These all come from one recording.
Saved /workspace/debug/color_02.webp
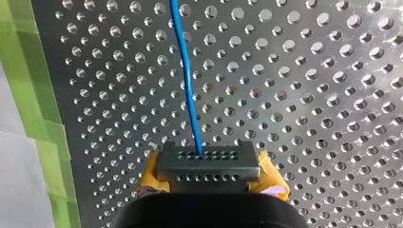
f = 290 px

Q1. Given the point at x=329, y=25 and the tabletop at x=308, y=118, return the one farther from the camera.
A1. tabletop at x=308, y=118

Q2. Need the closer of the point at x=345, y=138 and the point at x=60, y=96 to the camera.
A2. point at x=345, y=138

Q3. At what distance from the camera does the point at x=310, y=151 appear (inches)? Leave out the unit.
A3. 9.9

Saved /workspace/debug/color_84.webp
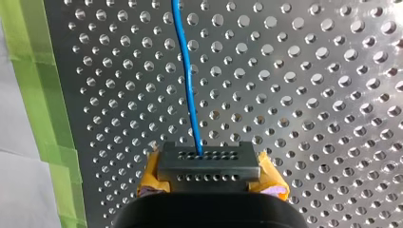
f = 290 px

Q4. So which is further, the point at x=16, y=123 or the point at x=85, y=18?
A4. point at x=16, y=123

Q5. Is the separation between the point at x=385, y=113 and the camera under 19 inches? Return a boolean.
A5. True

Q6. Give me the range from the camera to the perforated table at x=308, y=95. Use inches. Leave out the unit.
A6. 9.1

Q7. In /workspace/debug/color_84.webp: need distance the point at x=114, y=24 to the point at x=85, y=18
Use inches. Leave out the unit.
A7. 1.1

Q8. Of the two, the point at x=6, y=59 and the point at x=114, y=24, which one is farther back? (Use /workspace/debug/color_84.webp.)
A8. point at x=6, y=59

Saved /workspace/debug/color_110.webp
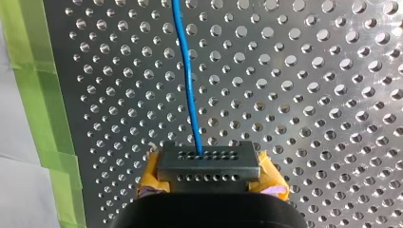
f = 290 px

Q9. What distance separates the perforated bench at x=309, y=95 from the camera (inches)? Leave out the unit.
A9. 9.1

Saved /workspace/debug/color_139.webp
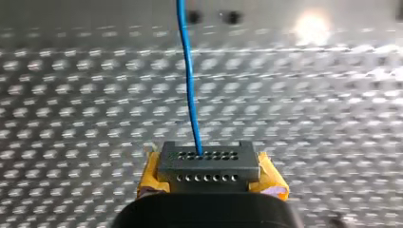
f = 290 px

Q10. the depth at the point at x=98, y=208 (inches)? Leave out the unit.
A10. 11.2

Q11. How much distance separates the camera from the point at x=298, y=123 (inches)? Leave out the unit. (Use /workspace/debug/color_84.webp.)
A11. 9.6

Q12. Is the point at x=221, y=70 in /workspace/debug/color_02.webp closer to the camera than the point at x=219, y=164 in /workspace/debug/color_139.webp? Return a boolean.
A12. False

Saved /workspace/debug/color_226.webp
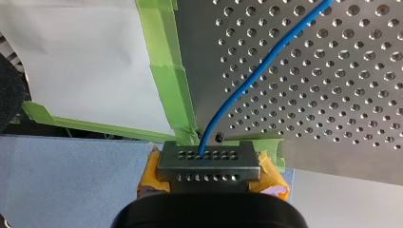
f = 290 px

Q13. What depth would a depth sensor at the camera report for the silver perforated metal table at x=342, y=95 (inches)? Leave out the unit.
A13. 11.2

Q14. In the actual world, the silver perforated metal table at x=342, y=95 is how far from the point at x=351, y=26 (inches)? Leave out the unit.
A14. 2.9

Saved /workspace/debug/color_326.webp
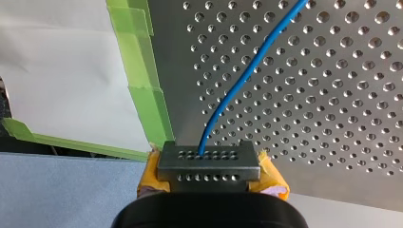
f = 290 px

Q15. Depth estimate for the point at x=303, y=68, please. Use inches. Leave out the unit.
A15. 10.1

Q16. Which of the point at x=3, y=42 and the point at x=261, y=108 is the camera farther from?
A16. point at x=3, y=42

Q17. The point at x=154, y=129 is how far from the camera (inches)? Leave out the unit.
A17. 15.1

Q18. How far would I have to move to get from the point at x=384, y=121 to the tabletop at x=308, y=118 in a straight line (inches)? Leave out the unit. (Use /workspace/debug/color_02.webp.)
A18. 2.2

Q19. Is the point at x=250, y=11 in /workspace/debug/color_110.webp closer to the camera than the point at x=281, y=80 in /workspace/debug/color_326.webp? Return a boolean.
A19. True

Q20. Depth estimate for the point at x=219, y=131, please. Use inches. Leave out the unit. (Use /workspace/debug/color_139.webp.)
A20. 10.1

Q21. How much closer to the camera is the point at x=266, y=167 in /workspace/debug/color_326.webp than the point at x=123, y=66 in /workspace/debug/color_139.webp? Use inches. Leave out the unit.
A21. 4.5

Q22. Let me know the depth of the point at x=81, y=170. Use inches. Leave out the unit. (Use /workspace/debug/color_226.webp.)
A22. 20.5

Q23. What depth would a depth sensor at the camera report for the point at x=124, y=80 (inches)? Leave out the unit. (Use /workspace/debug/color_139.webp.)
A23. 9.4

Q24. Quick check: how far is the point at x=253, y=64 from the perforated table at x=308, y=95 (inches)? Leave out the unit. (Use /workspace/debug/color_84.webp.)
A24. 2.0

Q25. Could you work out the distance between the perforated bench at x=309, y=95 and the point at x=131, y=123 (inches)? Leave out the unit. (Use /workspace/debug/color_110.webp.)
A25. 6.6

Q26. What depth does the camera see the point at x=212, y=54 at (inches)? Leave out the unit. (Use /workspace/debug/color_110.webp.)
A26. 9.4

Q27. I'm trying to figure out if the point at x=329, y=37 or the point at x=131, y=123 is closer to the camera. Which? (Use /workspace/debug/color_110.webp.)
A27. point at x=329, y=37

